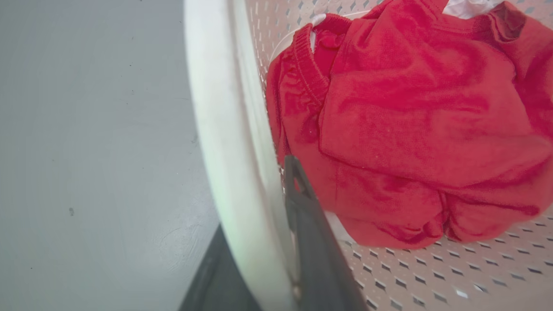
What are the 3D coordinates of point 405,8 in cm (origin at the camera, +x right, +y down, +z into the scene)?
(11.3, -12.9, 19.7)

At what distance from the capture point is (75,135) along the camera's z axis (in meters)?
0.411

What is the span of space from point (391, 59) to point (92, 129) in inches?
18.76

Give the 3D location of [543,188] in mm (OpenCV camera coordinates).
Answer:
(198, 25, 161)

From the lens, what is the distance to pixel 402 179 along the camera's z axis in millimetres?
190

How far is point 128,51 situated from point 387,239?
0.493 meters

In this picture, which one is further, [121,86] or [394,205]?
[121,86]

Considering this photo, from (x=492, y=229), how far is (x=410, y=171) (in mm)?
80

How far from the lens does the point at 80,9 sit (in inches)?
16.16

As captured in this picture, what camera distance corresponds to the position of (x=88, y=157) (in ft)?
1.340

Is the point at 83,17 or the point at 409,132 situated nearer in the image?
the point at 409,132

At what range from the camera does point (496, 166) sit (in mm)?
166

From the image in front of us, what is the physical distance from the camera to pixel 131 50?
41.4 centimetres

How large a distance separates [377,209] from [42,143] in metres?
0.550

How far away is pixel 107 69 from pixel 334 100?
0.430 m

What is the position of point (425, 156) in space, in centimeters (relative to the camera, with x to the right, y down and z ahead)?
(11.2, 0.1, 17.4)

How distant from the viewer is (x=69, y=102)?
41.2cm

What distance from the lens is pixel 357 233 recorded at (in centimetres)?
20.5

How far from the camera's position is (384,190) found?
19.3 cm

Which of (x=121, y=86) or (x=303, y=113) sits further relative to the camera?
(x=121, y=86)

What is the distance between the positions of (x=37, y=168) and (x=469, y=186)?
61.5cm
